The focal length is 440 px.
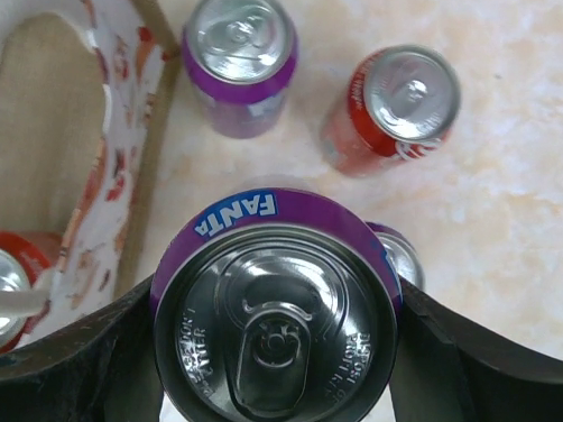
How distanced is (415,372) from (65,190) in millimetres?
302

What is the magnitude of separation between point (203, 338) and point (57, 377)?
0.136ft

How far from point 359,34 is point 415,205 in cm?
14.6

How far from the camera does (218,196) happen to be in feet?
1.110

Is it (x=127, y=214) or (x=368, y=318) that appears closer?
(x=368, y=318)

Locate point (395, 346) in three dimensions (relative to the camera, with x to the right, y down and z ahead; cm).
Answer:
(2.8, 3.3, 10.6)

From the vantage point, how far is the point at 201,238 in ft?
0.340

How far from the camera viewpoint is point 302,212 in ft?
0.341

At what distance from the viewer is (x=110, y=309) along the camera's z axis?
0.346 ft

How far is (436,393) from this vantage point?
85 millimetres

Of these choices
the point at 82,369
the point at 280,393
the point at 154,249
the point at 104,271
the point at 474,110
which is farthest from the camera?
the point at 474,110

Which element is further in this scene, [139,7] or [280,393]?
[139,7]

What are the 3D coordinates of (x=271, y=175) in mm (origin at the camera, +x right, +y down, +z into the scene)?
(-7, -27, 343)

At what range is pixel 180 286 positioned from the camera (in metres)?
0.103

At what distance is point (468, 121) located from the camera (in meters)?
0.358

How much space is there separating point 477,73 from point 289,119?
0.162 meters

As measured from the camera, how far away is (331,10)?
35.3 centimetres

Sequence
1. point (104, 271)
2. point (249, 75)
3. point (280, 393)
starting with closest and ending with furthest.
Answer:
point (280, 393), point (249, 75), point (104, 271)

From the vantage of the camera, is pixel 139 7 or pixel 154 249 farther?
pixel 154 249

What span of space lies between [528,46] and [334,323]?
1.204ft

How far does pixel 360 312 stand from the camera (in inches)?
4.08

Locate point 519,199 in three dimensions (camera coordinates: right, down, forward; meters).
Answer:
(0.198, -0.010, 0.358)
